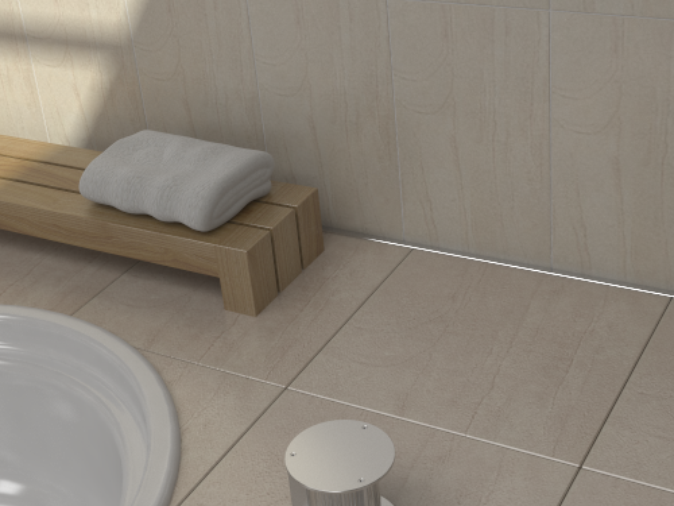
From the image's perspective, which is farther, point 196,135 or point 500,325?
point 196,135

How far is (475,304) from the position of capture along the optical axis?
2164mm

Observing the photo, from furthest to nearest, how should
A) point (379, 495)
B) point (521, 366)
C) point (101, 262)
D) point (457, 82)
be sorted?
point (101, 262) → point (457, 82) → point (521, 366) → point (379, 495)

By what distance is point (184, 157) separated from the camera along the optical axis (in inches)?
89.8

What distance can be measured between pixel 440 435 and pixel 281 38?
0.86 metres

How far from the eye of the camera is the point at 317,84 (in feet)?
7.54

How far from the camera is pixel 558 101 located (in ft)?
6.79

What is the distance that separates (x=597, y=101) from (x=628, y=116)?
57 millimetres

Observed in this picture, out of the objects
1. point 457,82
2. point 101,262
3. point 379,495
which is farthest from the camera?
point 101,262

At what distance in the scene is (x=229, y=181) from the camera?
2175mm

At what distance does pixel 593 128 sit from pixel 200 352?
78 centimetres

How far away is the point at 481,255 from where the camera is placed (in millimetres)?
2303

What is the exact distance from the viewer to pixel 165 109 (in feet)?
8.27

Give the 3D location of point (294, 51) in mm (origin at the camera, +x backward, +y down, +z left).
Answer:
(-2286, -387, 82)

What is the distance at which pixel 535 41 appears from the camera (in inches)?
80.1

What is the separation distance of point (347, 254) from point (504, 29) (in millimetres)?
562

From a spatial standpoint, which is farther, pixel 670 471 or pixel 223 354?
pixel 223 354

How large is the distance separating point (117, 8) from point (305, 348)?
86cm

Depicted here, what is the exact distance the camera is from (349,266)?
2.32 m

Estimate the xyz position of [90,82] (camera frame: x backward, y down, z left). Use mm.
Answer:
(-2590, -373, 540)

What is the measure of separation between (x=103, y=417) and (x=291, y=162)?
667 millimetres

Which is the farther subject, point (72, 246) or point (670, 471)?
point (72, 246)

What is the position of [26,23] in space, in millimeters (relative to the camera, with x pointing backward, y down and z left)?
(-2599, -507, 687)
